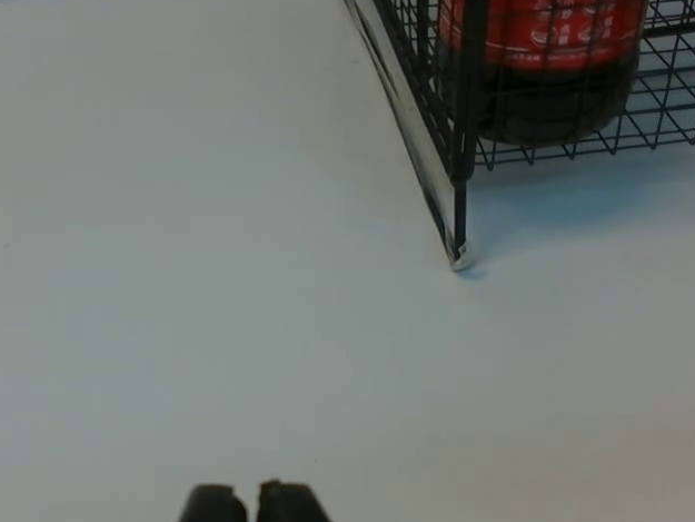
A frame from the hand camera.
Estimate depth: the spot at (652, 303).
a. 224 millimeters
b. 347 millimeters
b.
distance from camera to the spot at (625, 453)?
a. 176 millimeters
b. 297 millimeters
b.
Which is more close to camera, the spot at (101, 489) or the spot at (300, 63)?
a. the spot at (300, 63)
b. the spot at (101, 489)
b.
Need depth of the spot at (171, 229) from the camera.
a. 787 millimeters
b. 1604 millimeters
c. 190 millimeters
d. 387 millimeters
d.
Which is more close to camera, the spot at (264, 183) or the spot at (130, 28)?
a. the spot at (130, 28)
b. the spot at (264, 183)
b.
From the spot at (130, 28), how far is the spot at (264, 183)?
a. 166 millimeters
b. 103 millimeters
a.
